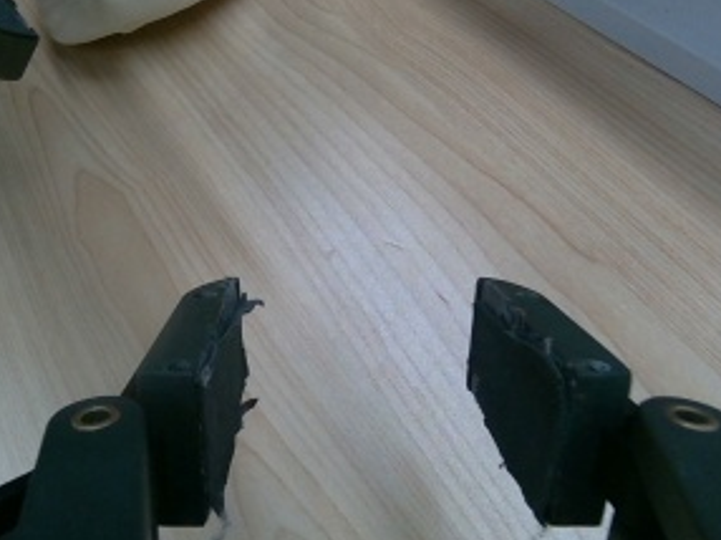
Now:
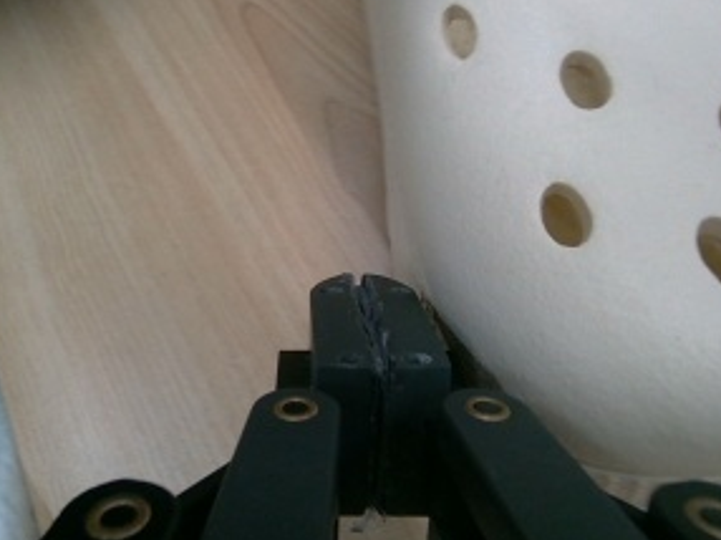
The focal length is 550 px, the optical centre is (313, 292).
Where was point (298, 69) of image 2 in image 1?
[62, 144]
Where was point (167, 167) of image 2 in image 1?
out of view
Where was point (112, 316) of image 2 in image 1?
out of view
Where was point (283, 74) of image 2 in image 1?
[50, 147]
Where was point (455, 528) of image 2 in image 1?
on the gripper
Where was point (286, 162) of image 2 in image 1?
[39, 217]
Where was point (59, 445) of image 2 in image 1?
out of view
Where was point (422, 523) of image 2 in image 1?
on the gripper
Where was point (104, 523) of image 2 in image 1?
on the gripper
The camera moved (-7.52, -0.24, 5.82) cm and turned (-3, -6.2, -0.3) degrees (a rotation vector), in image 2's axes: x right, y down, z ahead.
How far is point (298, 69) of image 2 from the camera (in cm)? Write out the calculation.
In image 1: (62, 144)
Lens distortion: small
With the camera's turn undone = (62, 144) rotated by (3, 6.2, 0.3) degrees = (128, 118)
Parallax in x = 128 - 298 = -170 px
Pixels from centre = 128 - 313 = -185 px
Depth = (focal length · move right - pixels from centre · move ahead) / parallax = (550 · (-7.52) - (-185) · 5.82) / (-170) = (-4136 - (-1076.7)) / (-170) = -3059.3 / (-170) = 18.0 cm
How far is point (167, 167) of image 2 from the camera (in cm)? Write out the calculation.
In image 1: out of view, so can't triangulate
Estimated depth ≈ 17.4 cm
